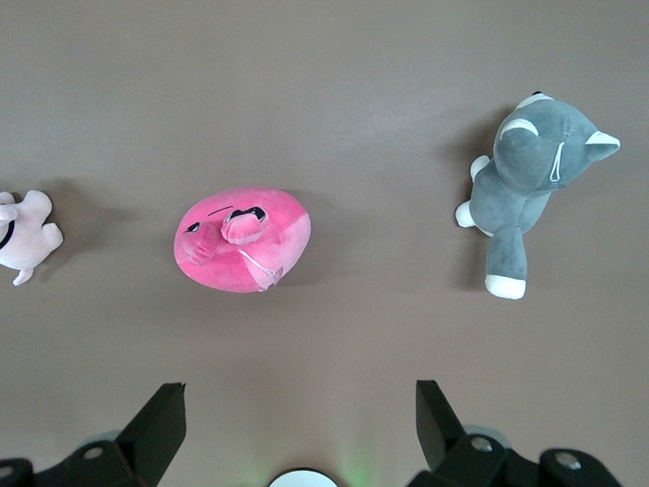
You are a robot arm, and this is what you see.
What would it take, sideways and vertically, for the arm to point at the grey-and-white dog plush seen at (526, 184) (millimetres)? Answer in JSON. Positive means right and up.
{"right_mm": 266, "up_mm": 98}
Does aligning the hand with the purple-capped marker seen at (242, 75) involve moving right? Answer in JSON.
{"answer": null}
